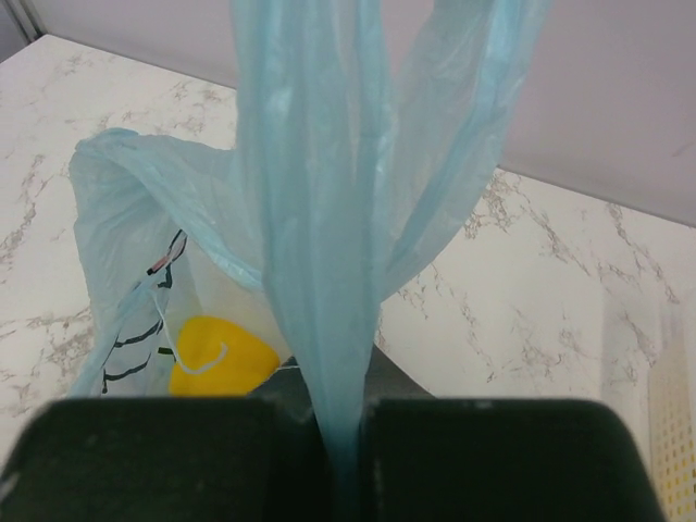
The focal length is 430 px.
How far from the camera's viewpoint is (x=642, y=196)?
0.557 m

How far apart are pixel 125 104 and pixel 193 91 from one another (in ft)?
0.315

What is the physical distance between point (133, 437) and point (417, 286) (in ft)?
1.463

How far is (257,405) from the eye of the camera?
0.035m

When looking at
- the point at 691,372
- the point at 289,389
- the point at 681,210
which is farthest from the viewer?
the point at 681,210

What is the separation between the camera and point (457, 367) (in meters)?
0.417

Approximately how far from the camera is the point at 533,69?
1.583ft

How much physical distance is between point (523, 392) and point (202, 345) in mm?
356

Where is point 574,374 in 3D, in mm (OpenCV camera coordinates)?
(228, 112, 420)

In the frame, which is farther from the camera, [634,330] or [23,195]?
[23,195]

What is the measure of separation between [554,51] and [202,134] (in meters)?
0.444

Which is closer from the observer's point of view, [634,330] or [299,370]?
[299,370]

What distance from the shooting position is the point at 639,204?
56.2 centimetres

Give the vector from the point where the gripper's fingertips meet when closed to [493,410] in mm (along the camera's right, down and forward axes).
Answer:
(13, -9, -116)

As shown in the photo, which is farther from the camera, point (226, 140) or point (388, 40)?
point (226, 140)

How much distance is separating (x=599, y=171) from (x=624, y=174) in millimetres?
30

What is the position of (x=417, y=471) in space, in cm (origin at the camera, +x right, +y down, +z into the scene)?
(0.5, 1.5, 3.0)

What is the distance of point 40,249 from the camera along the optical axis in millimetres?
460

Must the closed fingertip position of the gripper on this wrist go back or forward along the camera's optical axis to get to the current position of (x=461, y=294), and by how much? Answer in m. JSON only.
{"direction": "forward", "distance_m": 0.315}

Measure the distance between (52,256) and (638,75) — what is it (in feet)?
2.174

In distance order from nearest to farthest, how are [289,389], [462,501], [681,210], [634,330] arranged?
[462,501], [289,389], [634,330], [681,210]

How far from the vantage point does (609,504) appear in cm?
2.9

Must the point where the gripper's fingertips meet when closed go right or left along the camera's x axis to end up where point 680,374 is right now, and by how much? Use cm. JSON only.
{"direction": "right", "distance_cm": 27.8}

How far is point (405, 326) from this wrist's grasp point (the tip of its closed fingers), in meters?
0.299

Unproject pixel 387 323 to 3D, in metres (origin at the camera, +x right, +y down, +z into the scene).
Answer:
(0.043, 0.063, 0.439)

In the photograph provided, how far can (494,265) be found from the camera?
488 millimetres

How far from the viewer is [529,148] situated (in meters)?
0.564
